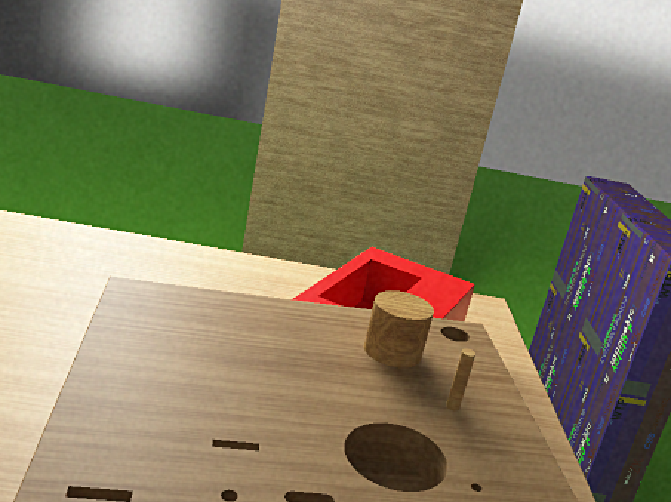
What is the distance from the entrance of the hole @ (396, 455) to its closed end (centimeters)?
2 cm
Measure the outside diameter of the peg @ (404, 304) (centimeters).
3 cm
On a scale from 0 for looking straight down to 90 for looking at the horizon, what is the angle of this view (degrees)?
68 degrees
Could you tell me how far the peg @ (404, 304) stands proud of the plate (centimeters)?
3 cm
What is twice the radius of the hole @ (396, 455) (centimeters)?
4 cm
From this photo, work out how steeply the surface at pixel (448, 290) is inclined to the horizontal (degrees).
0 degrees
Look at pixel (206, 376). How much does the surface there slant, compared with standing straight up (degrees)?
90 degrees
